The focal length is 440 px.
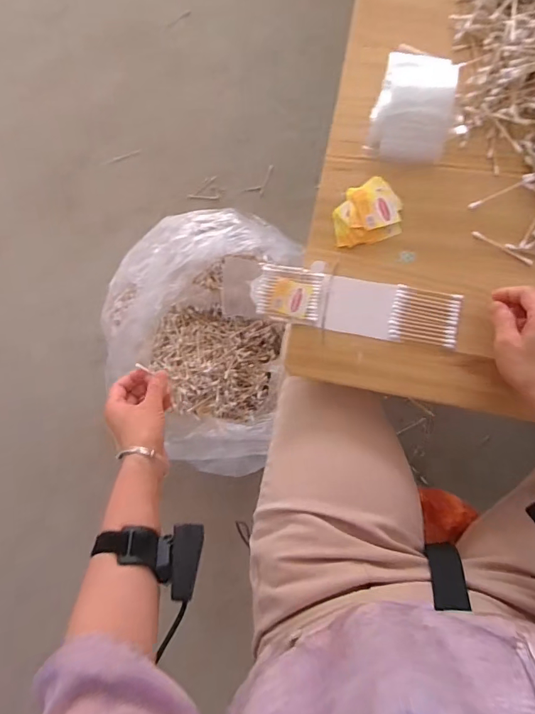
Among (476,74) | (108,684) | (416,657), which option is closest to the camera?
(416,657)

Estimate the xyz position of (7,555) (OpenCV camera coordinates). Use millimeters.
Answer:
(-753, 575, 1286)

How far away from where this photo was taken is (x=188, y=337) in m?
0.857

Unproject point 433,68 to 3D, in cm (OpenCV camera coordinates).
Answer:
(17.6, -30.6, 47.2)

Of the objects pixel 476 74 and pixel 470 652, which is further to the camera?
pixel 476 74

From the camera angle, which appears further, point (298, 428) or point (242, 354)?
point (242, 354)

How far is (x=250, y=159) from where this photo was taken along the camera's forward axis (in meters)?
0.973

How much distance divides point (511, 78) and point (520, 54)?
0.026 metres

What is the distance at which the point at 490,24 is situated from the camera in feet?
1.564

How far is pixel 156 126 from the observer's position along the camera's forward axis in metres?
0.973

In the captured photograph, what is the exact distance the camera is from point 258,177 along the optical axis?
0.970 meters

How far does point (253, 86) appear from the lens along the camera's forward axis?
983 millimetres

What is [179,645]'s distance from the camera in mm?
853

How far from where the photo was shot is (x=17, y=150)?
0.958 meters

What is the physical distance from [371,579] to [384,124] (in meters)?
0.461

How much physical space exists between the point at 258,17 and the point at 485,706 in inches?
48.19

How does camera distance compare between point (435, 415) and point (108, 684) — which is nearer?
point (108, 684)

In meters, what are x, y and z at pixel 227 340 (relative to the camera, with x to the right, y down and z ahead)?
(-0.077, -0.031, 0.862)

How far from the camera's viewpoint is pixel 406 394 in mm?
464

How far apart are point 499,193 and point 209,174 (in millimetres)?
672

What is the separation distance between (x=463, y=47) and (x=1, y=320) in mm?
1400

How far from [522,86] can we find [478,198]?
11.9 centimetres

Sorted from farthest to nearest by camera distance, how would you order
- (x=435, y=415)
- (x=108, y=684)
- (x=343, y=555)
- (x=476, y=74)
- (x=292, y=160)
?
1. (x=292, y=160)
2. (x=435, y=415)
3. (x=476, y=74)
4. (x=343, y=555)
5. (x=108, y=684)
